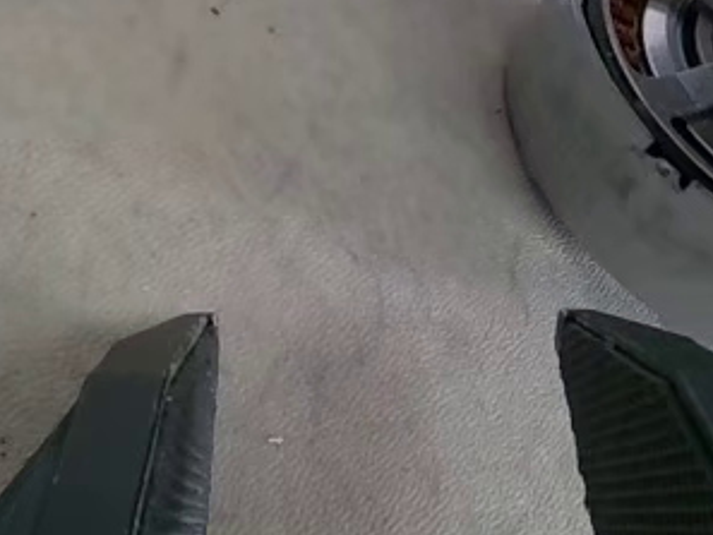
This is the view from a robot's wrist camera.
(1) More than 7 cm between the camera and the spot at [349, 171]?
A) No
B) Yes
Solution: B
(2) From the camera's point of view, is the spot at [49, 39] or the spot at [380, 152] farther away?
A) the spot at [380, 152]
B) the spot at [49, 39]
Solution: A
(3) what is the distance from camera to the motor housing at [646, 195] minus the distance to the spot at [286, 308]
A) 2.3 cm
B) 3.4 cm
Solution: A
(4) Checking: how far is the spot at [697, 212] from my camera right now?
A) 5.9 cm
B) 2.7 cm
C) 1.2 cm
D) 13.0 cm
Solution: D
(5) Estimate, in the real 3D scene, the distance from the spot at [625, 214] to the motor housing at [646, 195].
Solution: 0.5 cm.
(6) So how far away from us is the spot at [490, 452] in this picture?
A) 7.0 cm
B) 11.8 cm
Solution: B
(7) Compute the norm of the vector from the spot at [286, 308] to the spot at [490, 452].
A) 6.6 cm
B) 3.1 cm
C) 1.5 cm
Solution: B
